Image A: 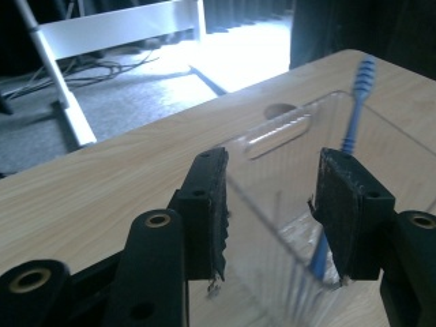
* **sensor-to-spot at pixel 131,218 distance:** 0.3m
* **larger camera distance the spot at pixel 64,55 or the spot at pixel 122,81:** The spot at pixel 122,81
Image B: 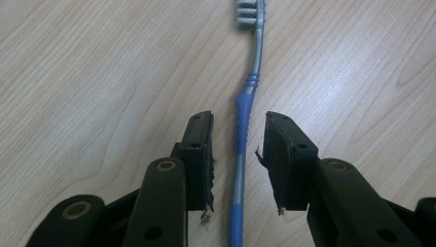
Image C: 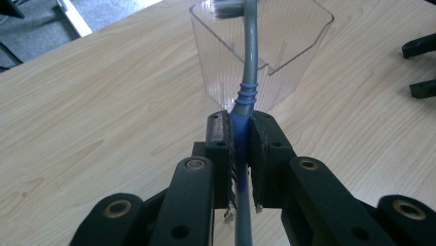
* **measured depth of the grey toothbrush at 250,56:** 0.1m
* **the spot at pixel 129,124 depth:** 0.3m
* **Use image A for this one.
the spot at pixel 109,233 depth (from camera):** 0.3m
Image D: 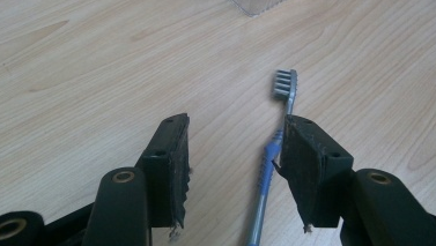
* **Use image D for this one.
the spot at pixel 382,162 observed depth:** 0.2m
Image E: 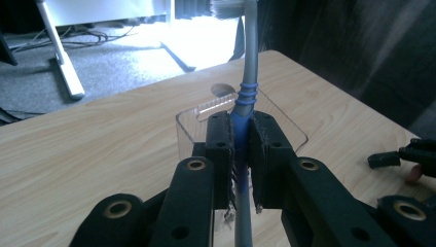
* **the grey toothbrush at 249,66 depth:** 0.1m
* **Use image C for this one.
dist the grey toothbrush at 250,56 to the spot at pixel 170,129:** 0.2m
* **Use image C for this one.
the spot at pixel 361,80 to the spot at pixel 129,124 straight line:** 0.3m
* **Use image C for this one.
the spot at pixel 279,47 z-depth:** 0.3m
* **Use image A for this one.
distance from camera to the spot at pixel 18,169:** 1.2m
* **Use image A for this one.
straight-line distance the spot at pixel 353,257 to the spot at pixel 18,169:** 1.4m
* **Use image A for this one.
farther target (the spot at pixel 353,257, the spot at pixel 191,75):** The spot at pixel 191,75
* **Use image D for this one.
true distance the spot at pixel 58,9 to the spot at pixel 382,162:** 0.3m
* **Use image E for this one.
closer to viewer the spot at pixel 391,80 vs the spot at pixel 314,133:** The spot at pixel 314,133
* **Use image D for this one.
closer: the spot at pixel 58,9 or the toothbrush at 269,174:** The toothbrush at 269,174
